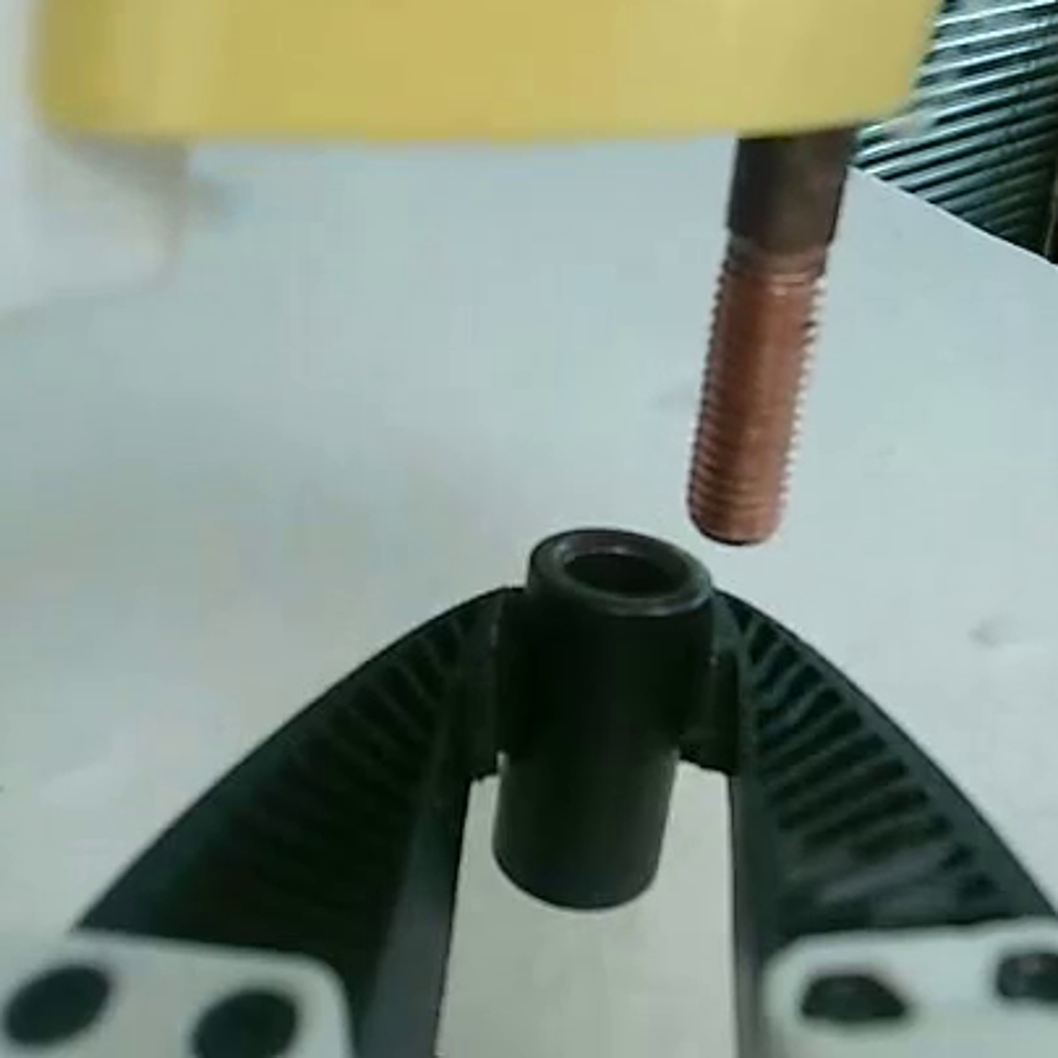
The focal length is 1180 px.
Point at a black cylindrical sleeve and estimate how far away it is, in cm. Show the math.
Location: (604, 758)
Endpoints: (533, 896), (644, 537)
Span in pixels = sqrt((644 - 533)^2 + (896 - 537)^2) = 376 px
True span ≈ 4.2 cm
Distance from the camera = focal length * true span / span in pixels = 1180 * 4.2 / 376 = 13.2 cm
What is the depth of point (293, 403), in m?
0.387
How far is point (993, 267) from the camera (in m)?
0.503
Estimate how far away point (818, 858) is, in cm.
8.8
